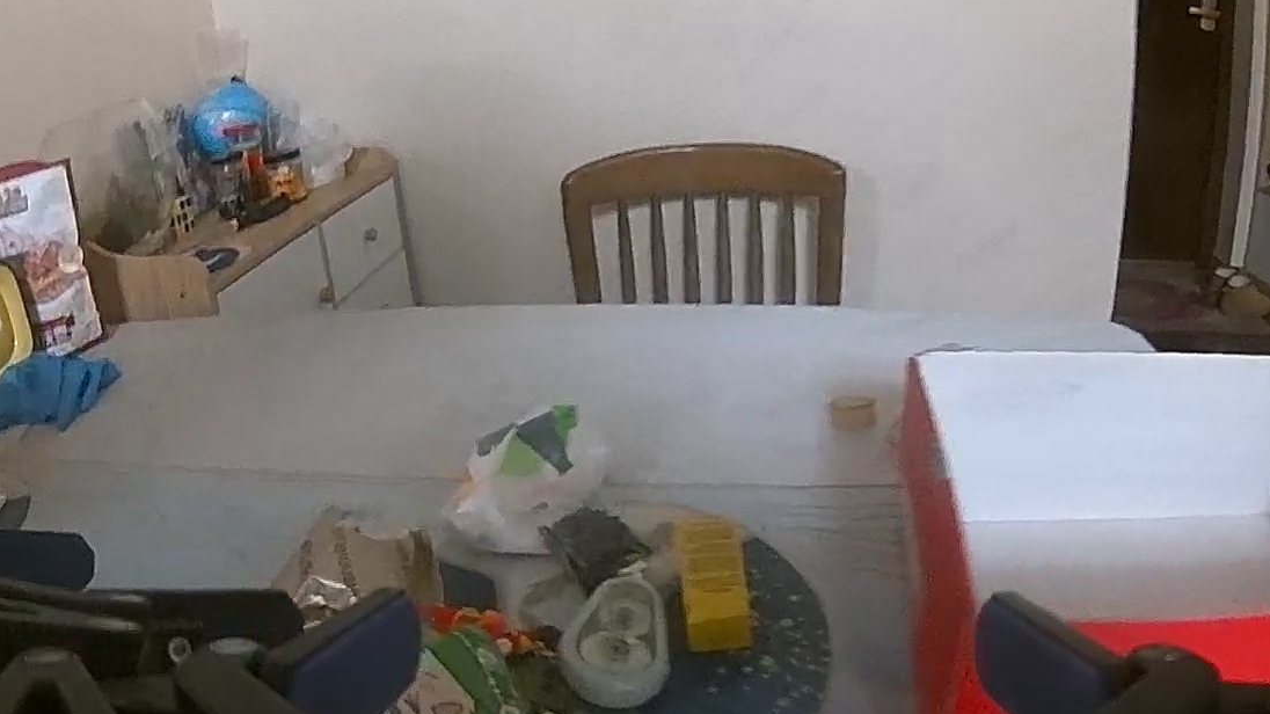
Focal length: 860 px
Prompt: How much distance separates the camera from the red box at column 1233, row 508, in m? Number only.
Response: 0.470

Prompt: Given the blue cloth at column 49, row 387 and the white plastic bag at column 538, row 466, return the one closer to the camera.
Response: white plastic bag

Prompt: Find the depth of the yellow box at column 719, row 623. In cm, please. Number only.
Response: 40.0

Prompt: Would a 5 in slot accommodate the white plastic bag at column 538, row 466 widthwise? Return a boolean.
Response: True

